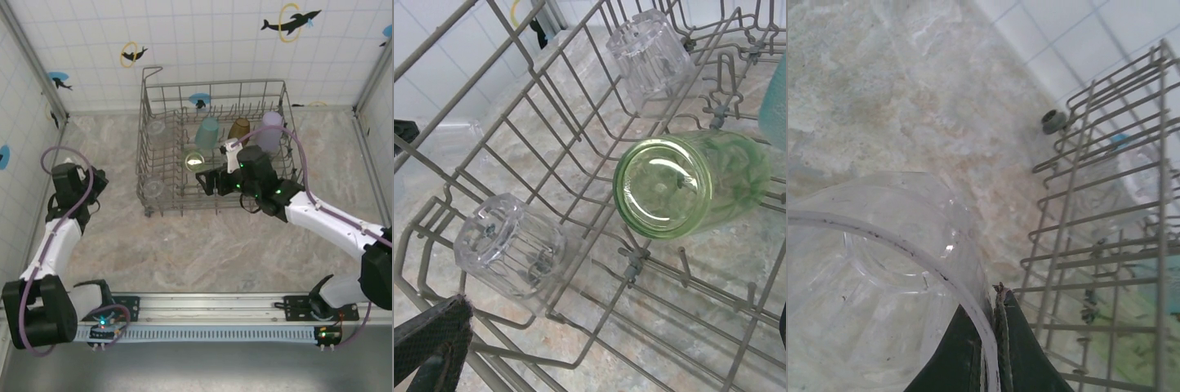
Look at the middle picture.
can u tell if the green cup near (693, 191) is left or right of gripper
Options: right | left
right
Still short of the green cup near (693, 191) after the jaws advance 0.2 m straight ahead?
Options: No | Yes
No
